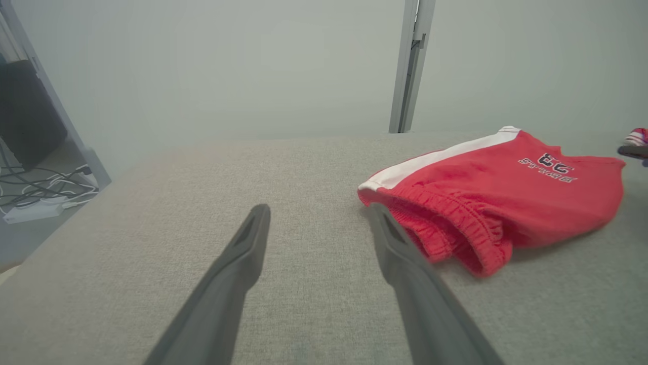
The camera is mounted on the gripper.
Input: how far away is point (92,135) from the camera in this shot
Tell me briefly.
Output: I'd estimate 0.718 meters.
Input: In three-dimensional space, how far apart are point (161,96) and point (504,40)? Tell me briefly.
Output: ~0.926 meters
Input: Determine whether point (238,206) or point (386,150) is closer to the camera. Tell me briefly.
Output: Point (238,206), by the look of it.
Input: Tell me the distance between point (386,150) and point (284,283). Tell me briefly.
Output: It comes to 0.255 meters.
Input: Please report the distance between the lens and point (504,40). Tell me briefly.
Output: I'd say 0.625 meters.
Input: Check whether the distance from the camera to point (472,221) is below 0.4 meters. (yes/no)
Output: yes
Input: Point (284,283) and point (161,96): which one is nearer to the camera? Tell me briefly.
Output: Looks like point (284,283).
